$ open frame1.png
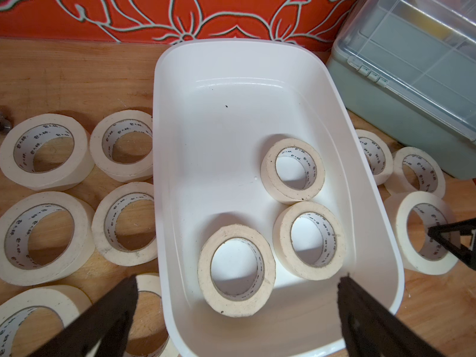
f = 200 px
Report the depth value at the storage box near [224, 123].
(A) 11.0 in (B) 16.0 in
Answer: B
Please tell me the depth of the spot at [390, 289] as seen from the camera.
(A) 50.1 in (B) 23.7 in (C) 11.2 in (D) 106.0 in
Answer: C
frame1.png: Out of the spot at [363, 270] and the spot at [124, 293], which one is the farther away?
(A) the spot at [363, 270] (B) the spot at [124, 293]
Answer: A
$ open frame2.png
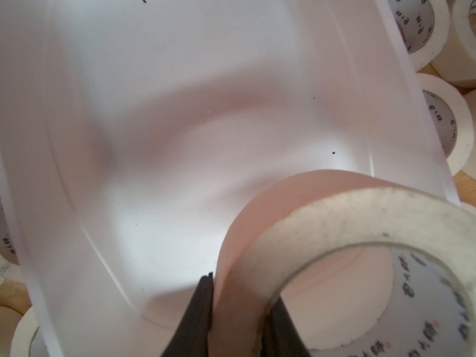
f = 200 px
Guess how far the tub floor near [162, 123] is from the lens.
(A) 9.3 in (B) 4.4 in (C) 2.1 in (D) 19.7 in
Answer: A
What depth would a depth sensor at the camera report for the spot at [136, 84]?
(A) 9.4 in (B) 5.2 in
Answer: A
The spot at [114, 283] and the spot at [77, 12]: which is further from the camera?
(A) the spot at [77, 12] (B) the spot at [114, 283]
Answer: A
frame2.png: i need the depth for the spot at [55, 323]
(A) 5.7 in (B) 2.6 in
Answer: A
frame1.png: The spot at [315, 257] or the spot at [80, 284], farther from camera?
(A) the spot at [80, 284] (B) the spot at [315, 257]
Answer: B
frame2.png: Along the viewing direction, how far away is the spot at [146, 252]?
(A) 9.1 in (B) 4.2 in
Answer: A
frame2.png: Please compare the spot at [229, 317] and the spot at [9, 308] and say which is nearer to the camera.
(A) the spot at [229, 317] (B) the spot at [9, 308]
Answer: A
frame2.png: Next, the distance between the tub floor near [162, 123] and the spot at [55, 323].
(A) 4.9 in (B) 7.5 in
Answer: B
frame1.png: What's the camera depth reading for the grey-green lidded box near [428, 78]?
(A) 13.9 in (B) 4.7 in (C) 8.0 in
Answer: A
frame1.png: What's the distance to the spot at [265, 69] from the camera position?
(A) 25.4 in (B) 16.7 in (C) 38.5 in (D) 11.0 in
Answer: B
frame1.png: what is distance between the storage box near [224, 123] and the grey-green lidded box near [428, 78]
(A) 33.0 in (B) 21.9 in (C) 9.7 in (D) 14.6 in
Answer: D
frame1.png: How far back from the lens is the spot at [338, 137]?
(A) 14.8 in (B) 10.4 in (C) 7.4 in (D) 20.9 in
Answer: A
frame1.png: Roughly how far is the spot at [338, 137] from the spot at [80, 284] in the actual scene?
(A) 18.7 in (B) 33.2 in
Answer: A
